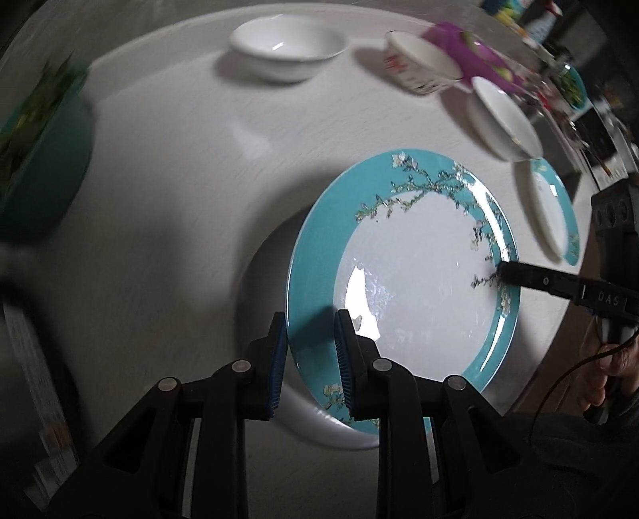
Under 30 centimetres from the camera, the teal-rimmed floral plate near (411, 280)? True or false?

true

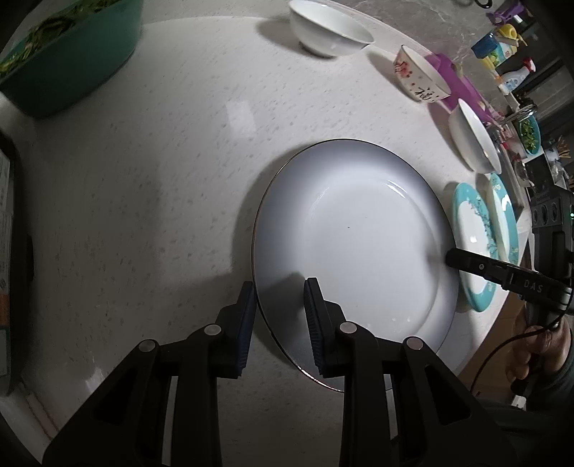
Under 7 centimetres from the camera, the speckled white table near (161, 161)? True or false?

false

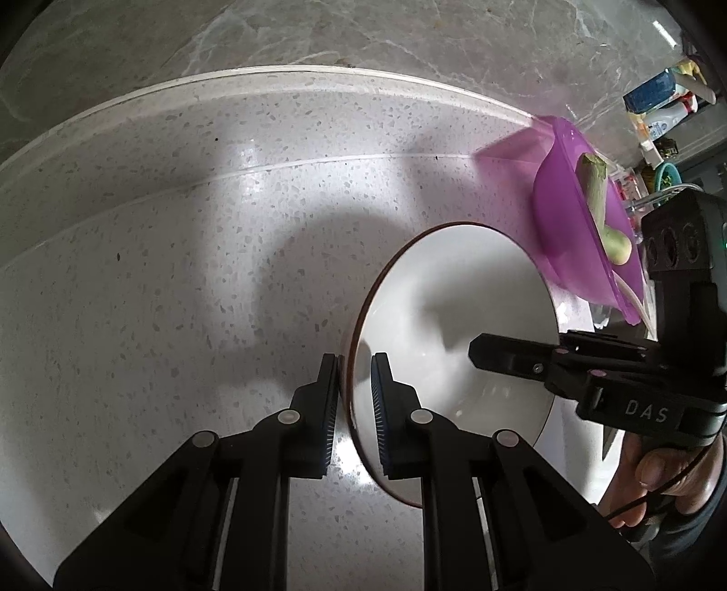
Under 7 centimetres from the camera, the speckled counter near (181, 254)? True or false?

false

